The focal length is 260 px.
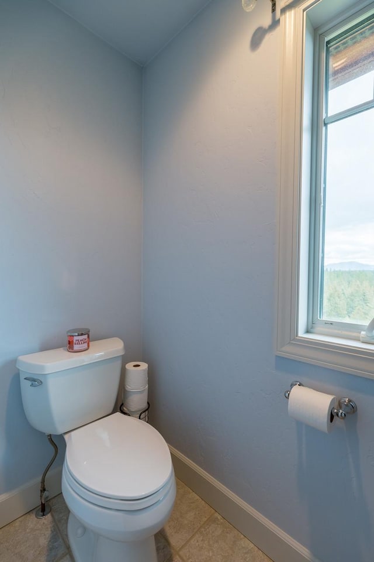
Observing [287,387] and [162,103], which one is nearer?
[287,387]

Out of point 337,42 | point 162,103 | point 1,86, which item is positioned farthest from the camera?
point 162,103

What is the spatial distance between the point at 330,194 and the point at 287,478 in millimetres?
1067

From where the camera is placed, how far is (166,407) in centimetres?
150

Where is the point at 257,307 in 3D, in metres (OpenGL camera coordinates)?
(0.28, -0.11, -1.05)

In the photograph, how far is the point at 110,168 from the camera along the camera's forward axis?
1467 millimetres

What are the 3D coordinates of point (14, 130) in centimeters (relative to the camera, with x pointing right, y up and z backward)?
(-76, 66, -114)

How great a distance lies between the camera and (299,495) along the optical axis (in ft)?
3.10

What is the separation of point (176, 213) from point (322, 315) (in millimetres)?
850

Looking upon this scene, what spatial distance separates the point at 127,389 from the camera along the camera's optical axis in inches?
54.1

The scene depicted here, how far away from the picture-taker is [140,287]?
5.36 ft

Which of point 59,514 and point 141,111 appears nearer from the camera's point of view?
point 59,514

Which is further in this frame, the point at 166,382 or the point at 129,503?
the point at 166,382

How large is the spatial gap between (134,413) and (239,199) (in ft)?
3.91

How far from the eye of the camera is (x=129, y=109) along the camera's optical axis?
153 centimetres

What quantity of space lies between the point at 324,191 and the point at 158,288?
3.15 ft

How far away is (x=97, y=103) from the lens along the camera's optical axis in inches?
55.1

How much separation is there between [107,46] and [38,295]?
4.56 feet

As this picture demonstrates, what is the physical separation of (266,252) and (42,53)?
1.37 m

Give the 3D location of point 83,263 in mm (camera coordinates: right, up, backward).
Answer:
(-552, 92, -1379)

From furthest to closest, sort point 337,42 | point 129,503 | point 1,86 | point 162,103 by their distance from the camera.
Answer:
1. point 162,103
2. point 1,86
3. point 337,42
4. point 129,503

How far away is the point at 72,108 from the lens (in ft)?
4.30

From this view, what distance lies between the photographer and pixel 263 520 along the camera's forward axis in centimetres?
105
